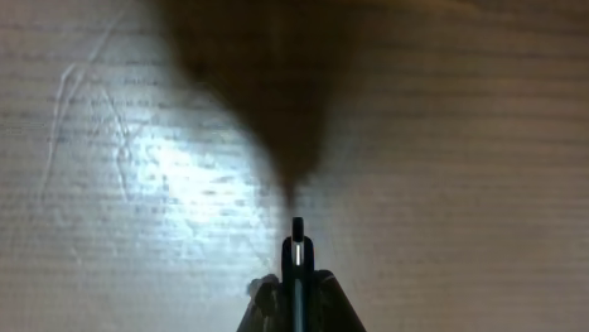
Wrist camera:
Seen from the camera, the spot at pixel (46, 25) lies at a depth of 83 millimetres.
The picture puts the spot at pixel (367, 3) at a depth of 89 millimetres.
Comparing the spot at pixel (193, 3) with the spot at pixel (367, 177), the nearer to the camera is the spot at pixel (193, 3).
